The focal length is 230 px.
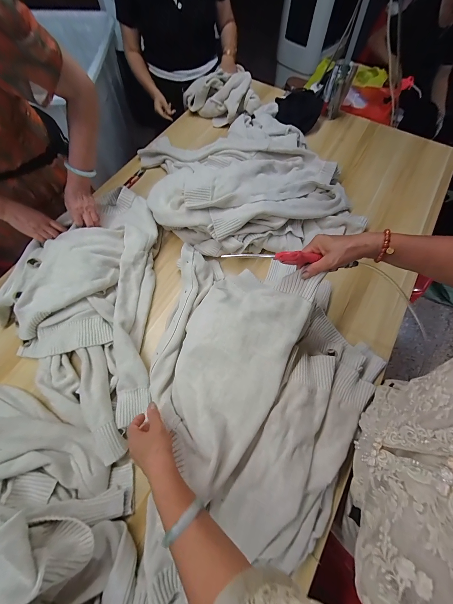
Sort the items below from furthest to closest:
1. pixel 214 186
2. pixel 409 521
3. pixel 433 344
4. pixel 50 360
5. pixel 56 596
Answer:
1. pixel 433 344
2. pixel 214 186
3. pixel 50 360
4. pixel 56 596
5. pixel 409 521

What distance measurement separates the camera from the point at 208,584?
0.861 feet

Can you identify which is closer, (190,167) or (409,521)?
(409,521)

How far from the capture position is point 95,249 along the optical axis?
1.946ft

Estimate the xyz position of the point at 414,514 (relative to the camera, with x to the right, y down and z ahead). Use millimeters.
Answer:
(182, 206, 226)

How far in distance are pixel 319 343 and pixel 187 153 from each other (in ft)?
2.367

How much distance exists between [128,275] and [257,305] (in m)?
0.366

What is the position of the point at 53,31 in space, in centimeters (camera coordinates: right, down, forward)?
(-87.7, -137.0, 118.0)

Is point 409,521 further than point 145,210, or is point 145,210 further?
point 145,210

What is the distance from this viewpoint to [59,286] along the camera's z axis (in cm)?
53.6

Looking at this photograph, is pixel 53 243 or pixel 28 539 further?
pixel 53 243

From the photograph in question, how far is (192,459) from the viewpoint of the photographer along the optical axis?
407 millimetres

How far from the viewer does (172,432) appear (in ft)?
1.443

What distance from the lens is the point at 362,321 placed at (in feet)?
2.202

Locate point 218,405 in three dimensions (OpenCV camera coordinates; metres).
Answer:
(-0.014, 0.190, 0.428)

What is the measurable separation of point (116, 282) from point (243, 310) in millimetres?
362

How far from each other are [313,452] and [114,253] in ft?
2.126

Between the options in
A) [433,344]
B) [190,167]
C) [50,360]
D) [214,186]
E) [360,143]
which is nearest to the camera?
[50,360]

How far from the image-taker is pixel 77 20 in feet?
3.584

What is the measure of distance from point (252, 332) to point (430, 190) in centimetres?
98.1

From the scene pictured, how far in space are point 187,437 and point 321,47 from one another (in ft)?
7.784

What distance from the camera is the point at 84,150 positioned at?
575 millimetres

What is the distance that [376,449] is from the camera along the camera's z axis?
0.310m
